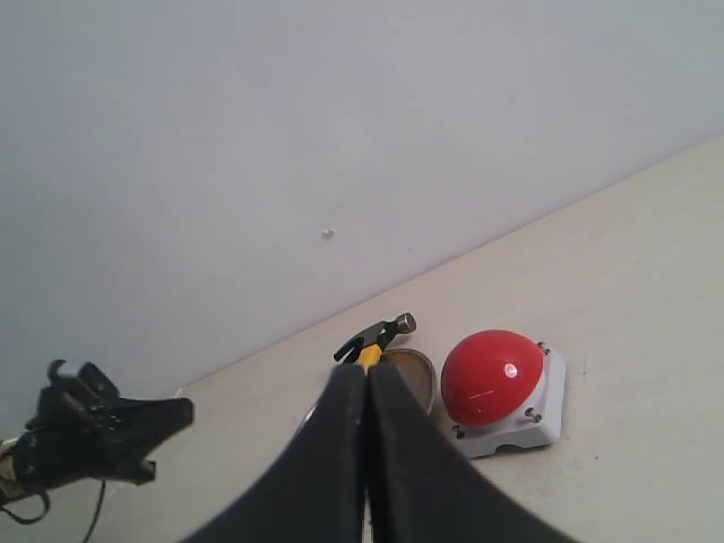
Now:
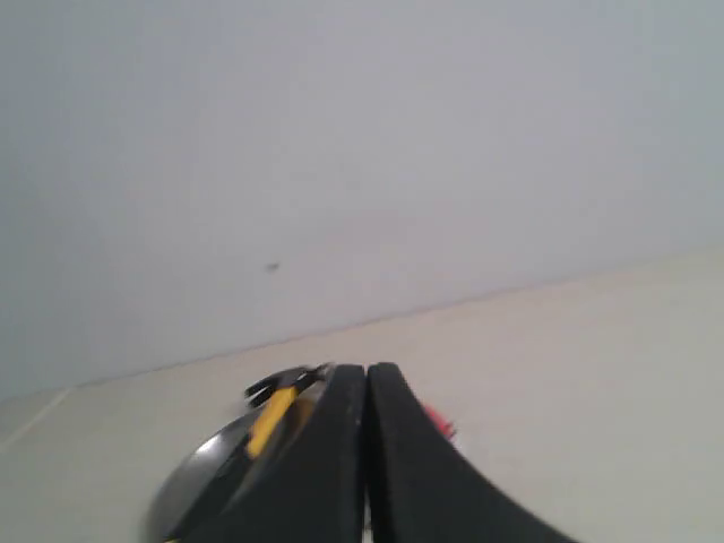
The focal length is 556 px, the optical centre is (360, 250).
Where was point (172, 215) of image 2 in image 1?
[223, 206]
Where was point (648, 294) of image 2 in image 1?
out of view
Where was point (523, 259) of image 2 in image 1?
[584, 157]
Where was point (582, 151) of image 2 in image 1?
[623, 22]
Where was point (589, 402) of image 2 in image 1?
[687, 289]
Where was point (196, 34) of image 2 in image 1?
[193, 20]
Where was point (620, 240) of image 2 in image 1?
[689, 108]
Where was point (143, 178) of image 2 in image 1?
[187, 177]
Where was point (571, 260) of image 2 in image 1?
[639, 145]
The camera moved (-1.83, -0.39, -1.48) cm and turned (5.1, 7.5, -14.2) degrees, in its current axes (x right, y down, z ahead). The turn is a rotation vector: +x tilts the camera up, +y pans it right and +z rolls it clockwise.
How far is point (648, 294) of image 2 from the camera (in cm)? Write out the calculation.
In image 1: out of view, so can't triangulate
Estimated depth: about 62.6 cm
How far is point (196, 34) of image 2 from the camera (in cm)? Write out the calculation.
In image 1: (193, 20)
Lens distortion: small
With the camera's turn undone = (193, 20) rotated by (-5.1, -7.5, 14.2) degrees = (176, 25)
Parallax in x = 176 - 196 = -20 px
Pixels from centre = 176 - 360 = -184 px
Depth = (focal length * move right - pixels from centre * move ahead) / parallax = (556 * (-1.83) - (-184) * (-1.48)) / (-20) = (-1017.48 - 272.32) / (-20) = -1289.8 / (-20) = 64.5 cm
